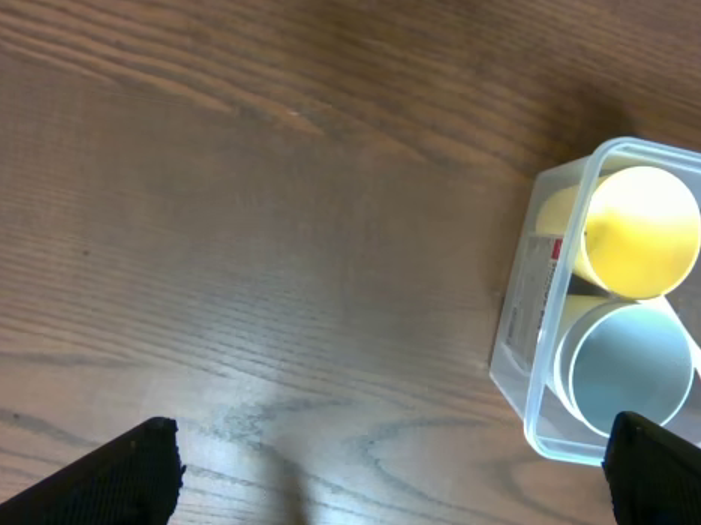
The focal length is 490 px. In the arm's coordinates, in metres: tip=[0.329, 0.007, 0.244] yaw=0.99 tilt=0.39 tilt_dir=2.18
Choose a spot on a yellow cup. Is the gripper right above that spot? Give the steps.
Yellow cup: at (641, 237)
Going straight down, the gripper lands at: (327, 279)
Error right in the image ≈ 0.200 m
Error up in the image ≈ 0.034 m
Image right, in the arm's axes = (cos(yaw), sin(yaw)) = (cos(0.99), sin(0.99)) = (0.549, 0.836)
Image up, in the arm's axes = (-sin(yaw), cos(yaw)) = (-0.836, 0.549)
Move = error right * image right + error up * image up = 0.200 * (0.549, 0.836) + 0.034 * (-0.836, 0.549) = (0.081, 0.186) m
Target = tip + move = (0.329, 0.007) + (0.081, 0.186) = (0.410, 0.193) m
Distance to move = sqrt(0.081^2 + 0.186^2) = 0.203 m
Lined up (within 0.02 m)? 0.203 >= 0.02, so no
